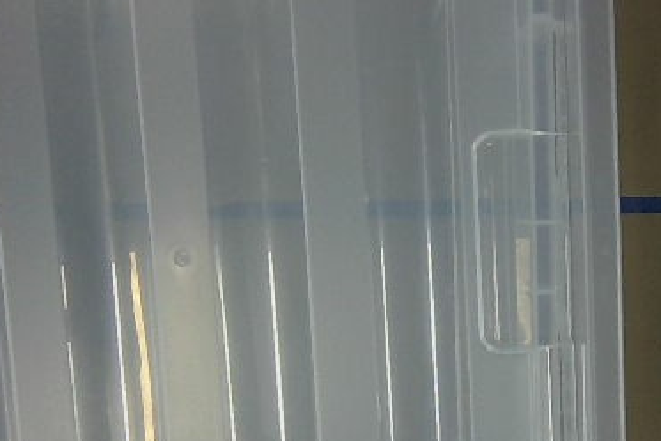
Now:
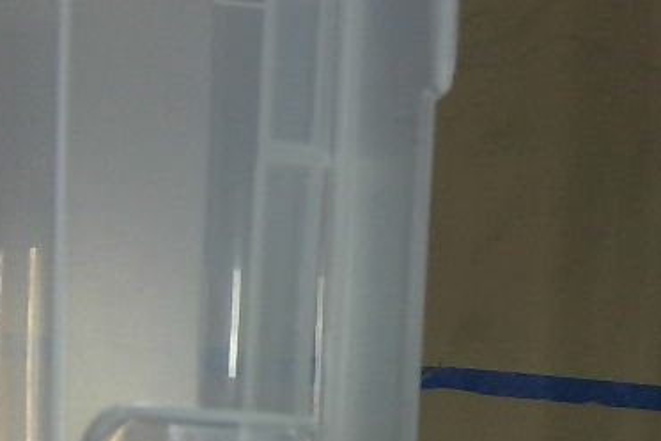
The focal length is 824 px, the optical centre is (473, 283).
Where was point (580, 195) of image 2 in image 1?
[646, 77]
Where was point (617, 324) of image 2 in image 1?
out of view
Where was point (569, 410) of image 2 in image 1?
[653, 217]
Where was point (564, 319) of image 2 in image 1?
[644, 159]
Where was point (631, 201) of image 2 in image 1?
out of view
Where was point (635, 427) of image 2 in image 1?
out of view
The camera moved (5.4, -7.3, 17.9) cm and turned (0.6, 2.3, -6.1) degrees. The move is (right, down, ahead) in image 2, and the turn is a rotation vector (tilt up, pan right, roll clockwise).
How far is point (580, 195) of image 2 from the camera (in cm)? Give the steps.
In image 1: (646, 77)
Lens distortion: small
With the camera's turn undone = (646, 77) rotated by (-0.6, -2.3, 6.1) degrees = (632, 105)
Disparity in y = 105 − 195 = -90 px
Pixels from centre = 105 − 283 = -178 px
Depth = (focal length × move down − pixels from centre × move ahead) / disparity = (824 × (-7.3) − (-178) × 17.9) / (-90) = (-6015.2 − (-3186.2)) / (-90) = -2829 / (-90) = 31.4 cm
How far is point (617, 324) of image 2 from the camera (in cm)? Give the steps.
In image 1: out of view, so can't triangulate
Depth by eye ≈ 32.0 cm
